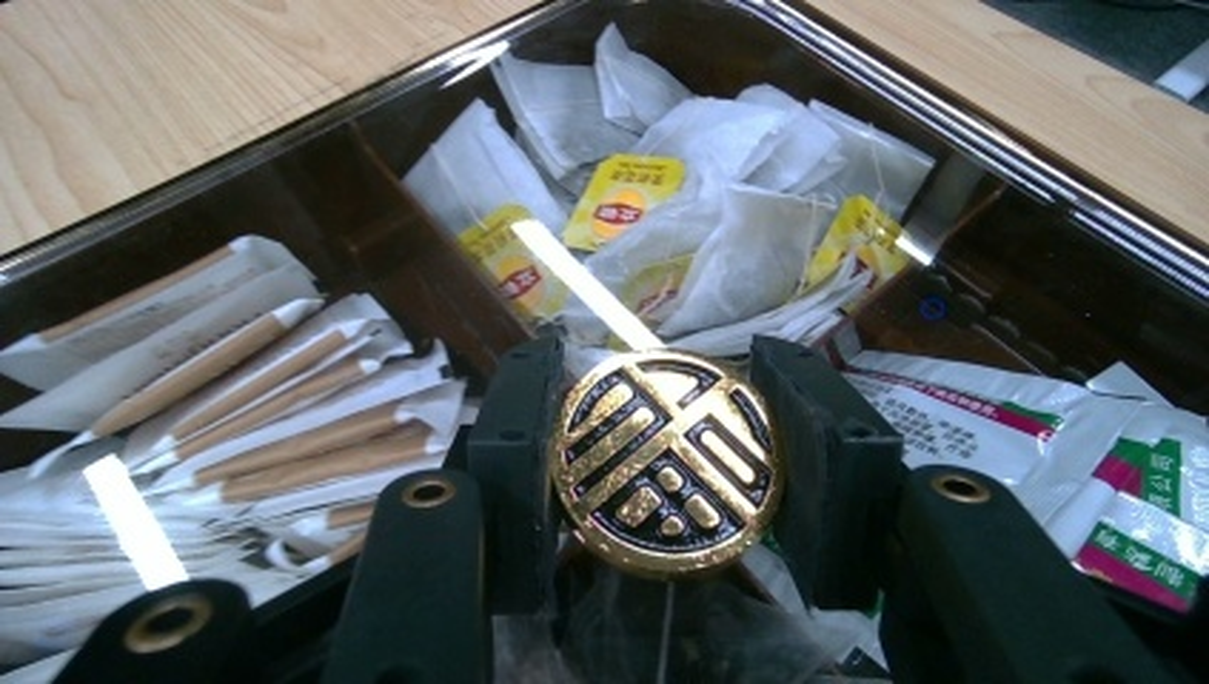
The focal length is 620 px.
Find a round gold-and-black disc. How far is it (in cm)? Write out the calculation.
Pixel: (665, 465)
Edge pixels: (636, 354), (691, 572)
Size in pixels = sqrt((691 - 636)^2 + (572 - 354)^2) = 225 px
True size: about 2.9 cm
Distance from the camera = focal length * true size / size in pixels = 620 * 2.9 / 225 = 8.0 cm
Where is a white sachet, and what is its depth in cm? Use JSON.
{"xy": [642, 92], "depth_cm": 19.3}
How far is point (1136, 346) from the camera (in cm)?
15.9
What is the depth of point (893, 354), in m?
0.177
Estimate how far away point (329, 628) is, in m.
0.064
